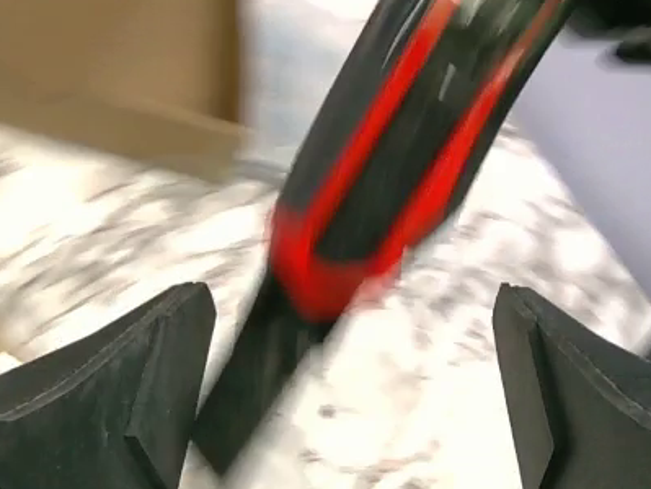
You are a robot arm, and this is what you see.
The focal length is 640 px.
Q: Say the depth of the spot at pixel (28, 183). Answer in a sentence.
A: From the lens, the spot at pixel (28, 183) is about 41.4 cm away.
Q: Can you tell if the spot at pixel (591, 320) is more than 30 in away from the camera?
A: no
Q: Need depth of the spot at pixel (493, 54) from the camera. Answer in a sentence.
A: The distance from the camera to the spot at pixel (493, 54) is 11.9 cm.
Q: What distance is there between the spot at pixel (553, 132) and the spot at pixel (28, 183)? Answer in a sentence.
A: The distance from the spot at pixel (553, 132) to the spot at pixel (28, 183) is 60.0 cm.
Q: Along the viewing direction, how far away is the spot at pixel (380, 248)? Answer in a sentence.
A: The spot at pixel (380, 248) lies at roughly 12.7 cm from the camera.
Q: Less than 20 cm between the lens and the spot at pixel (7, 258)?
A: no
